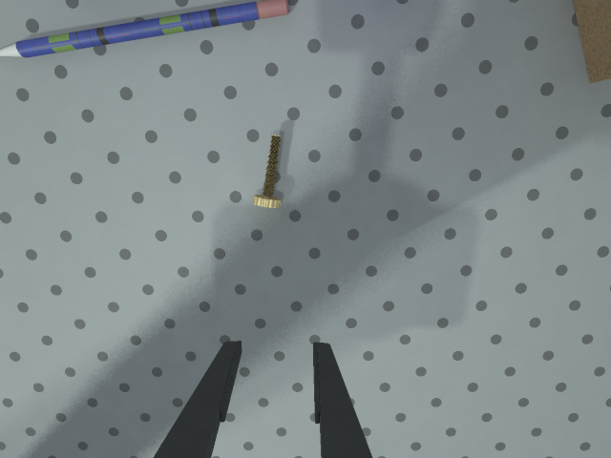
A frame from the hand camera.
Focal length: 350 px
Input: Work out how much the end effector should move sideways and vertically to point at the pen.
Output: Approximately 6.2 centimeters left and 12.9 centimeters up.
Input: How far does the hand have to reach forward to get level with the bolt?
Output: 5.3 centimeters forward.
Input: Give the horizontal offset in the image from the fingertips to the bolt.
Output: Just about 0.6 centimeters left.
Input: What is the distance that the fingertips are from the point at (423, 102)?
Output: About 13.8 centimeters from the point at (423, 102).
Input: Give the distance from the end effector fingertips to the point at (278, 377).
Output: Distance is 7.3 centimeters.
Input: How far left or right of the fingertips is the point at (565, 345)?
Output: Something like 16.5 centimeters right.
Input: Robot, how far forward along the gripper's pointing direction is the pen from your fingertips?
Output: Looks like 6.7 centimeters.
